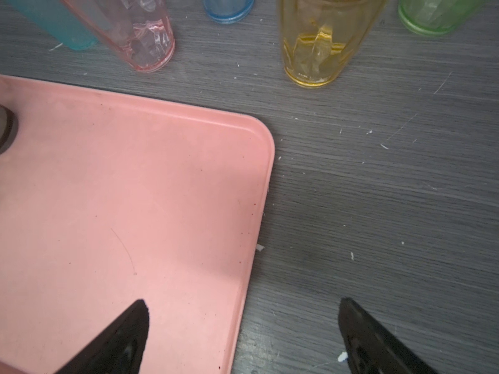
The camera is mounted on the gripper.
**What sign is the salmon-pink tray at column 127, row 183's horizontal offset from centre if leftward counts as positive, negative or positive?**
Positive.

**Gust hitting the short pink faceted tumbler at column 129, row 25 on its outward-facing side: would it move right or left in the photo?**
Right.

